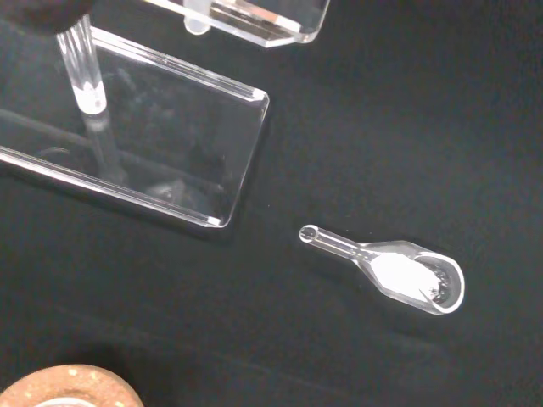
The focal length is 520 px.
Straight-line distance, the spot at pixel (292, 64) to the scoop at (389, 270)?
~6.0 in
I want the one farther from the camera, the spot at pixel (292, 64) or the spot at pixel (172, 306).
The spot at pixel (292, 64)
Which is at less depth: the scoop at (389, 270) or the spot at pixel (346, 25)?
The scoop at (389, 270)
